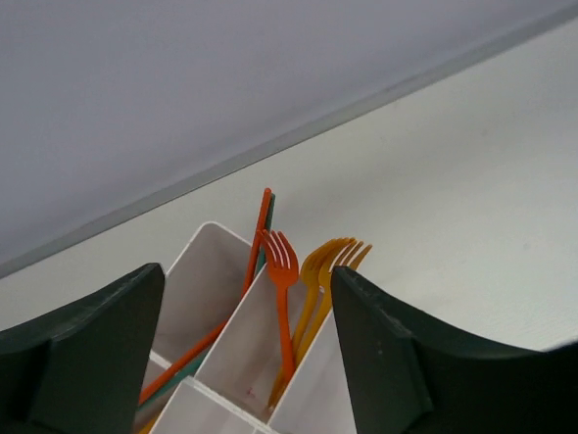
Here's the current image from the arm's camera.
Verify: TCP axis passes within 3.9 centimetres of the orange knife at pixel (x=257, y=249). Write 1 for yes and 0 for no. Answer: 0
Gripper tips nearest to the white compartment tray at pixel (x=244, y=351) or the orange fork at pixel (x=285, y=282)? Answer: The orange fork.
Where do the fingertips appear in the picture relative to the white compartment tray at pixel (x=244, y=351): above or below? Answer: Above.
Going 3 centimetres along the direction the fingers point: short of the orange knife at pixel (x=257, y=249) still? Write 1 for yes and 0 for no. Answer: 1
